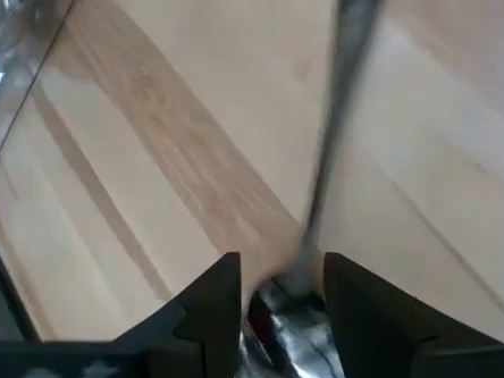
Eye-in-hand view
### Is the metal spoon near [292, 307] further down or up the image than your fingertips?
down

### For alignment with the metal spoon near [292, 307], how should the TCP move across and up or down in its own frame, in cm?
1.0 cm to the right, 5.1 cm down

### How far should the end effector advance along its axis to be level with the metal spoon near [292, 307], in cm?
5.2 cm

